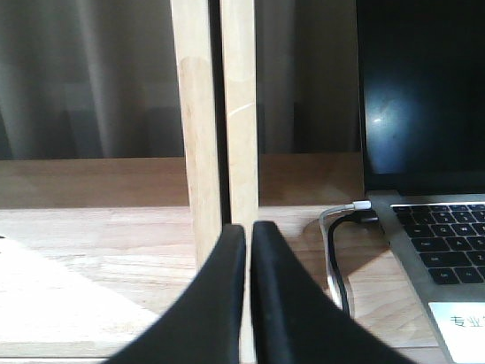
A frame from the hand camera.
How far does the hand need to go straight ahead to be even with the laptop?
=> 36.4 cm.
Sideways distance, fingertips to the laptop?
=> 22.0 cm right.
